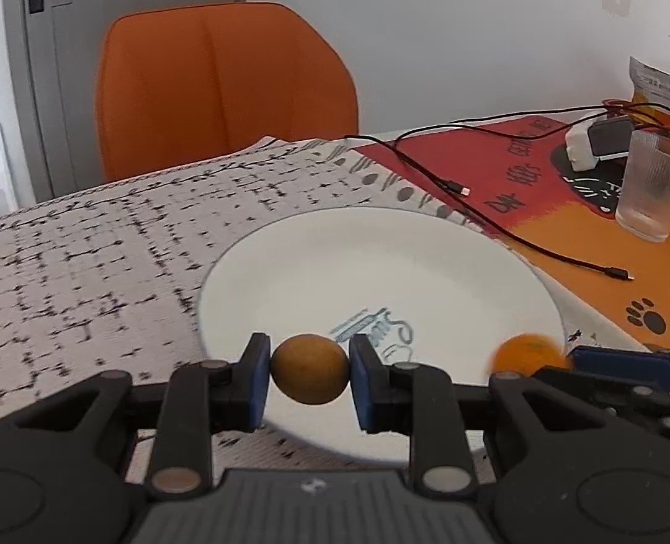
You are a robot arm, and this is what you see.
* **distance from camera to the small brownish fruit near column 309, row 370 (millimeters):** 131
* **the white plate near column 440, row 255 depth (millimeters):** 317
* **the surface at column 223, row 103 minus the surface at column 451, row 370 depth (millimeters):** 482
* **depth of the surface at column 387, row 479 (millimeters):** 63
